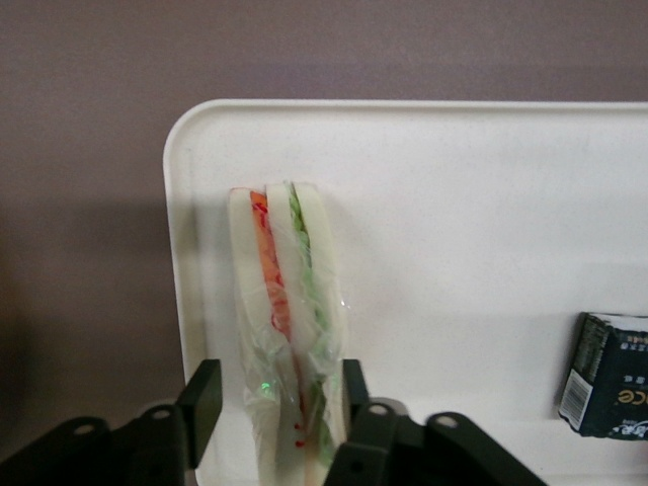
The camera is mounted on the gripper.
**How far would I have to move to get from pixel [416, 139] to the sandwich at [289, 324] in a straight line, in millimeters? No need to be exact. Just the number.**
122

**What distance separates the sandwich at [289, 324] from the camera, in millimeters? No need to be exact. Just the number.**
169

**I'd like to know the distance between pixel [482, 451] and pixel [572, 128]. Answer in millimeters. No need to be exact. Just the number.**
192

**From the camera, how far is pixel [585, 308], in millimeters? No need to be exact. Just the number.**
243

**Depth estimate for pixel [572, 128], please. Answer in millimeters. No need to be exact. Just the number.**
215

